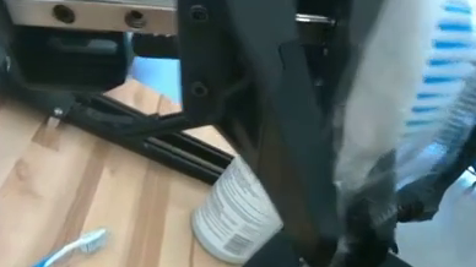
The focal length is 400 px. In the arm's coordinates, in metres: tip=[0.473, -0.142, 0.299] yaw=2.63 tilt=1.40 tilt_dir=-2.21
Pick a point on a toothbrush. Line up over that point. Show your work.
Toothbrush: at (90, 241)
Spot straight below the gripper: below the picture
Offset right in the picture: about -0.053 m
Offset up in the picture: about 0.224 m
Picture right, in the arm's axes = (cos(yaw), sin(yaw)) = (cos(2.63), sin(2.63)) = (-0.872, 0.490)
Picture up, in the arm's axes = (-sin(yaw), cos(yaw)) = (-0.490, -0.872)
Move = offset right * picture right + offset up * picture up = -0.053 * (-0.872, 0.490) + 0.224 * (-0.490, -0.872) = (-0.064, -0.221) m
New position = tip + move = (0.473, -0.142) + (-0.064, -0.221) = (0.409, -0.363) m
Distance to move = sqrt((-0.064)^2 + (-0.221)^2) = 0.230 m
Lined up to begin with (within 0.02 m)? 0.230 >= 0.02, so no
